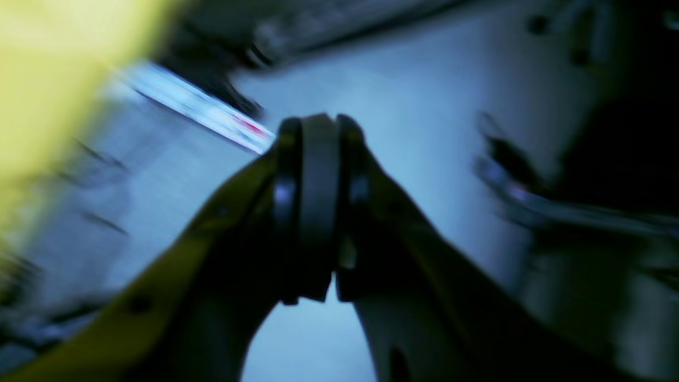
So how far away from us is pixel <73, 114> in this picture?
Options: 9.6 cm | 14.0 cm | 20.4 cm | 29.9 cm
14.0 cm
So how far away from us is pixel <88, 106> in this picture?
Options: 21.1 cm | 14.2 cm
14.2 cm
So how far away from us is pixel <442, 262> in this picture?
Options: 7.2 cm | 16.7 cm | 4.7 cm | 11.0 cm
7.2 cm
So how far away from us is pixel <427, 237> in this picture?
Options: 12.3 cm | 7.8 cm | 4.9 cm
7.8 cm
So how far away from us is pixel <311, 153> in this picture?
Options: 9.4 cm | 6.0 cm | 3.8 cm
9.4 cm
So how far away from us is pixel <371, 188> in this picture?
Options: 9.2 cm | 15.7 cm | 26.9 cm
9.2 cm
